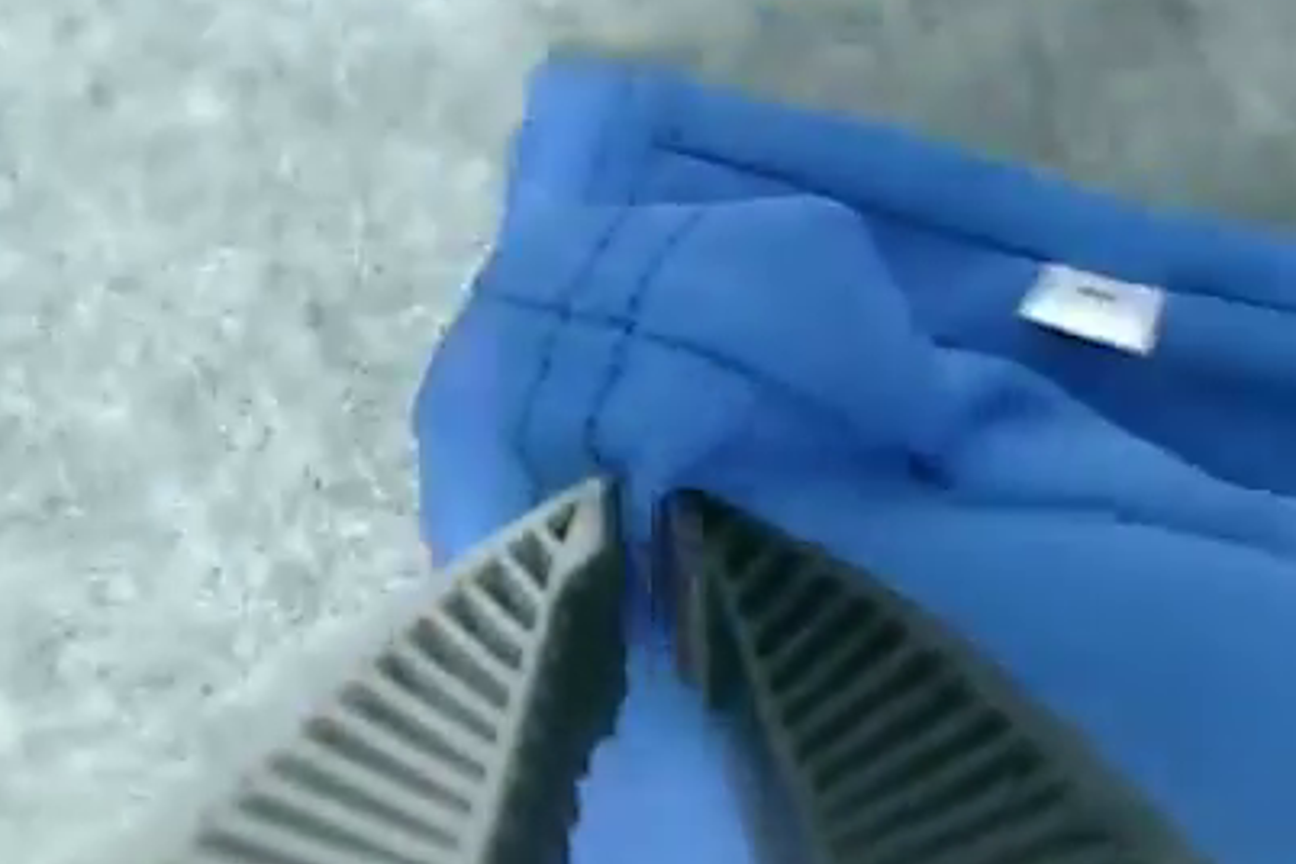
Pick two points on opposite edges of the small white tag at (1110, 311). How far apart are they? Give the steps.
Physical size ≈ 1.5 cm
Edges: (1028, 288), (1158, 325)
Apparent size = sqrt((1158 - 1028)^2 + (325 - 288)^2) = 135 px
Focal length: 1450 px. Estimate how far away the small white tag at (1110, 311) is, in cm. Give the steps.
Depth = focal length * physical size / apparent size = 1450 * 1.5 / 135 = 16.1 cm
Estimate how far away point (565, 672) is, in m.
0.111
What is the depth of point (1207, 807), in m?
0.150
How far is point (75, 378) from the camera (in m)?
0.190
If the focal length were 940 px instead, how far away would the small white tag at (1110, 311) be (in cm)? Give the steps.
Depth = focal length * physical size / apparent size = 940 * 1.5 / 135 = 10.4 cm
